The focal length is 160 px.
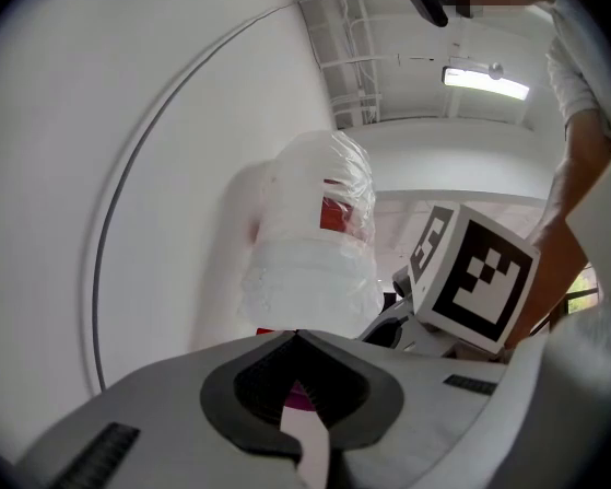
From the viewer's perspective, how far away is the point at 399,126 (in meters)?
1.887

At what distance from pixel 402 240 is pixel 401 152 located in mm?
4153

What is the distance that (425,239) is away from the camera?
117 mm

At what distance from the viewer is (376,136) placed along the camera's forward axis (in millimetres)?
1960

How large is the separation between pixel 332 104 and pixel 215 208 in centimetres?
234.5

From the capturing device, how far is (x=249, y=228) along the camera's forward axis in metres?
0.360

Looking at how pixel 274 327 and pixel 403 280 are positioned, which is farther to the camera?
pixel 274 327

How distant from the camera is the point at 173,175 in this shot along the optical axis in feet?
0.605

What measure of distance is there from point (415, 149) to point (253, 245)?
2.372m

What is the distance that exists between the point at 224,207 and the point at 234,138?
0.512ft

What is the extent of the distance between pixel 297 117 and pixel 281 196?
0.592m

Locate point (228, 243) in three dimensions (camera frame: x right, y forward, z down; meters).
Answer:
(-0.148, 0.299, -0.002)

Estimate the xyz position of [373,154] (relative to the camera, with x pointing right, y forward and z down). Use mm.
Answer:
(875, 1896, -1141)

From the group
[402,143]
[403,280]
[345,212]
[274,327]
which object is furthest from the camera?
[402,143]

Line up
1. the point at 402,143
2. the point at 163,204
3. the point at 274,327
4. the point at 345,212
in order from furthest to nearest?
the point at 402,143
the point at 345,212
the point at 274,327
the point at 163,204

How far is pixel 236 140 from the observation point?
0.303 meters

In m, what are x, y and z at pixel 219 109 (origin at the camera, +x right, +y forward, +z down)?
(-0.164, 0.245, -0.265)

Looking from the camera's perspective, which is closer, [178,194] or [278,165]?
[178,194]

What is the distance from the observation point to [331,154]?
0.314 meters

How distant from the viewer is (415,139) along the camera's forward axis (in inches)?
69.31

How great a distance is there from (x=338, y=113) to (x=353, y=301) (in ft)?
8.200

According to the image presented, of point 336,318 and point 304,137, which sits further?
point 304,137

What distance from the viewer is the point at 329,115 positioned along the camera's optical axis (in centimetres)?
153.9
